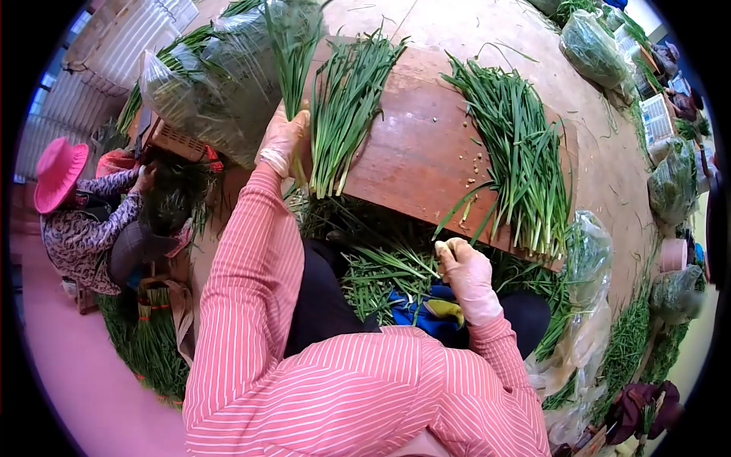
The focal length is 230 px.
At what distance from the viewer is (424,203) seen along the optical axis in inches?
17.53

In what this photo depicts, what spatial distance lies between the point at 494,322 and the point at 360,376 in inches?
8.22

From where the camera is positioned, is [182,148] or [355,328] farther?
[182,148]

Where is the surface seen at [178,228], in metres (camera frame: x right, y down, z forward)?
(-0.886, -0.016, 0.821)

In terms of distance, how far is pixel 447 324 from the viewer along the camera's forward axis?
47.8cm

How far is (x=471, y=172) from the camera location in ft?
1.435

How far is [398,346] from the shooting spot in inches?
10.26

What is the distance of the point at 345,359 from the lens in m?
0.216

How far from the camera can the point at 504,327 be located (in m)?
0.286

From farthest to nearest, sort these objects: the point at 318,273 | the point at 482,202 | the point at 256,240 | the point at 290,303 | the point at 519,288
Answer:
the point at 519,288 → the point at 482,202 → the point at 318,273 → the point at 290,303 → the point at 256,240

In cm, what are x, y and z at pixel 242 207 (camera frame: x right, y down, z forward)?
(-16.8, -3.2, 28.0)

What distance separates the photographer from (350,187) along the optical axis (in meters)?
0.458

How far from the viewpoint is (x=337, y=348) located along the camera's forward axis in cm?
23.3

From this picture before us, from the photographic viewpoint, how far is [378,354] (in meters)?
0.235

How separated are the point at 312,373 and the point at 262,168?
26.6cm

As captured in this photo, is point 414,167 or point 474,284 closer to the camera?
point 474,284

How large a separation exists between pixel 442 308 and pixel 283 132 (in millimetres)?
467

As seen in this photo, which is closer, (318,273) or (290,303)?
(290,303)

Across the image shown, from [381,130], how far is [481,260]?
32.1cm

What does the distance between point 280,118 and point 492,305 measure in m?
0.434

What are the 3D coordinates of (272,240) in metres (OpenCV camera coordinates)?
(-0.137, 0.013, 0.315)

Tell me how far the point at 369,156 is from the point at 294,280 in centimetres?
28.2

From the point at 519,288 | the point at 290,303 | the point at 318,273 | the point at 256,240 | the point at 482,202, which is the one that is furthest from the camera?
the point at 519,288
